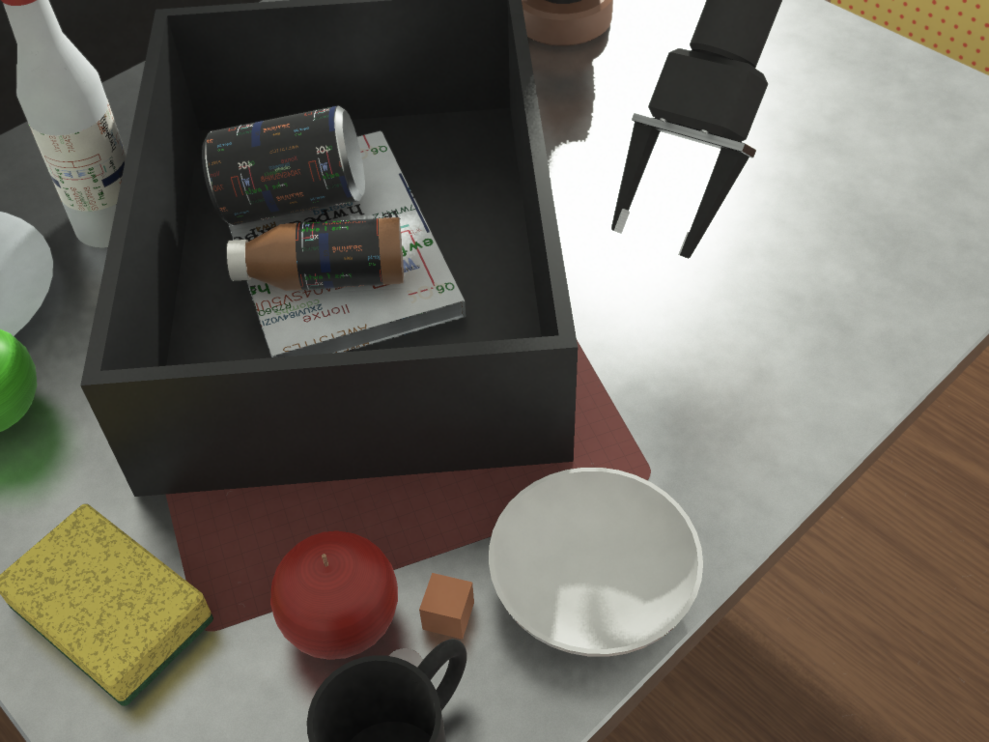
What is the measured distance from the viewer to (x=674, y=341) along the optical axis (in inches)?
33.74

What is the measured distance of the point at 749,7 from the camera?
719 mm

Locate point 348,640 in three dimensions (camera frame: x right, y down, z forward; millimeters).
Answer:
(-84, 155, 661)

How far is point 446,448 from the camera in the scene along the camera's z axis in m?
0.767

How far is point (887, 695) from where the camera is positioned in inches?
52.79

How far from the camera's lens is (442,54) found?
3.239 ft

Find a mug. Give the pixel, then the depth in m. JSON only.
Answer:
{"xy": [386, 699], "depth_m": 0.647}

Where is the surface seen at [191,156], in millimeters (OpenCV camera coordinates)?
(-261, -184, 990)

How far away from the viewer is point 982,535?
147.3cm

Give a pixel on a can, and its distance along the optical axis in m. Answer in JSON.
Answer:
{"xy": [283, 165], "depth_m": 0.861}

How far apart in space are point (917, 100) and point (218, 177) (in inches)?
24.29

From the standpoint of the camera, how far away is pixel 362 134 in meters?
1.018

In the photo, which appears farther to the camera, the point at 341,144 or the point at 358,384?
the point at 341,144

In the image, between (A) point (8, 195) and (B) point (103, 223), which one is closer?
(B) point (103, 223)

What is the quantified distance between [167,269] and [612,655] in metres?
0.452

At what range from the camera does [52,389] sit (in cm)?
84.5

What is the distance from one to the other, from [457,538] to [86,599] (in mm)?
232

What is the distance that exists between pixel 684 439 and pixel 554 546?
5.01 inches
